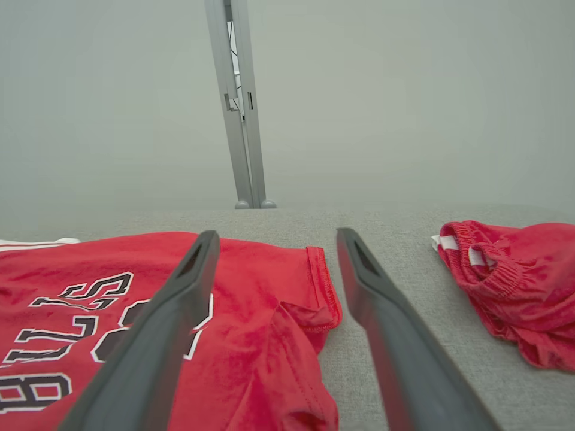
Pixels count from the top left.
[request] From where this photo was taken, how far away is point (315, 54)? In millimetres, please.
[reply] About 593 millimetres.
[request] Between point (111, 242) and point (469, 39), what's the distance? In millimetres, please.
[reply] They're about 689 millimetres apart.
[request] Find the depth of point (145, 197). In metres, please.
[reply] Somewhere near 0.79 metres.
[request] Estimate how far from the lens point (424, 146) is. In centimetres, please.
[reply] Around 67 centimetres.
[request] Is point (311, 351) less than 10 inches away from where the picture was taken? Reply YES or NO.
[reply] YES.
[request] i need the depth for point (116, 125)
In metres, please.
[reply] Depth: 0.70 metres.
